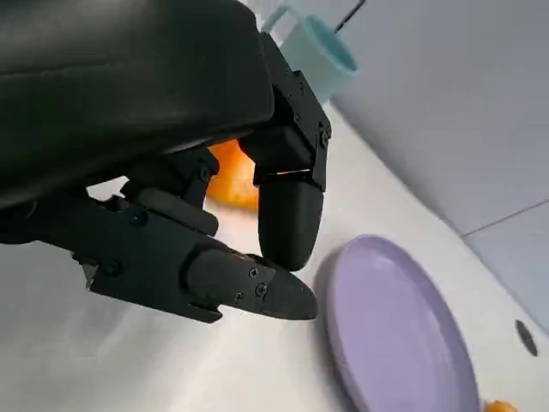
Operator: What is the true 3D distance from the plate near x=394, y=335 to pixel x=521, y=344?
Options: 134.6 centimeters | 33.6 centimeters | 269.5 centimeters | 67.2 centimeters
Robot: 33.6 centimeters
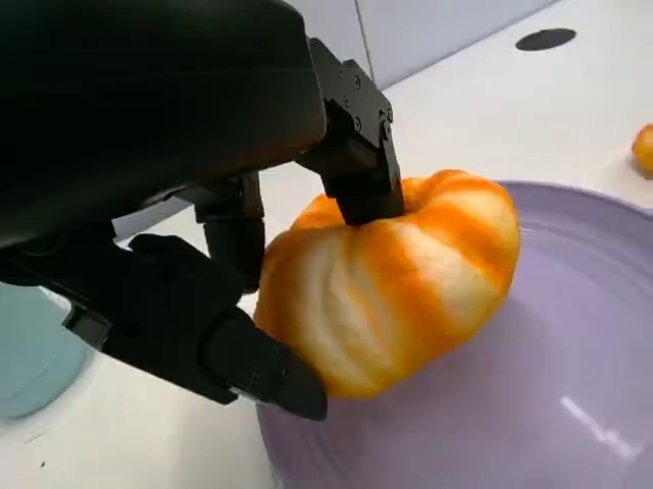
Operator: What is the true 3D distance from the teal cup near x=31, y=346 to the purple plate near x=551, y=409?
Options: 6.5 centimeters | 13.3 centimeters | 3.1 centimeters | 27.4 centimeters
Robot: 27.4 centimeters
